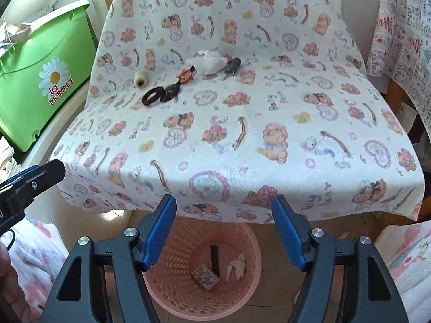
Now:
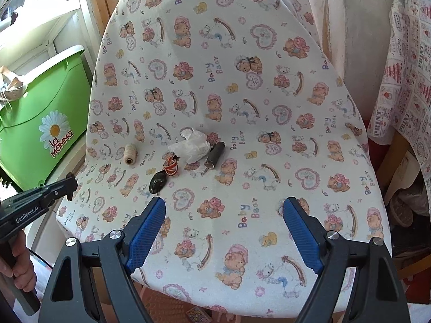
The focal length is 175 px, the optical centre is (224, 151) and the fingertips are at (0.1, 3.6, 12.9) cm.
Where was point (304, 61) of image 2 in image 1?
out of view
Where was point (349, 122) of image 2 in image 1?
[349, 55]
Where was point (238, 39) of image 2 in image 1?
out of view
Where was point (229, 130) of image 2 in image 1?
[242, 52]
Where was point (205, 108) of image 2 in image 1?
[222, 32]
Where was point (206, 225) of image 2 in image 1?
[235, 111]
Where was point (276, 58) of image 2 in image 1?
out of view
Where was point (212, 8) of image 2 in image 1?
out of view
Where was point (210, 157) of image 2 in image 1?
[230, 66]
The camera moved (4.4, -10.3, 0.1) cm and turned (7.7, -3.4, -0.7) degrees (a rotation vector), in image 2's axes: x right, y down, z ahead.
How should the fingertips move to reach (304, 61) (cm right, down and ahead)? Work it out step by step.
Same point in image 1: out of view, so can't triangulate
Depth ≈ 19.1 cm
Right of the camera ≈ 10.5 cm
Down from the camera ≈ -11.9 cm
Offset = (right, down, depth) - fingertips = (10.5, -11.9, 19.1) - (0.1, 3.6, 12.9) = (10.4, -15.5, 6.2) cm
If I closed now, would that point be between the fingertips? no
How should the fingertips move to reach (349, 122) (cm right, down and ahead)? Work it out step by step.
Same point in image 1: (349, 55)
Lens distortion: too large to triangulate
Depth ≈ 24.1 cm
Right of the camera ≈ 21.4 cm
Down from the camera ≈ -4.9 cm
Offset = (right, down, depth) - fingertips = (21.4, -4.9, 24.1) - (0.1, 3.6, 12.9) = (21.3, -8.5, 11.2) cm
If I closed now, would that point be between the fingertips? no
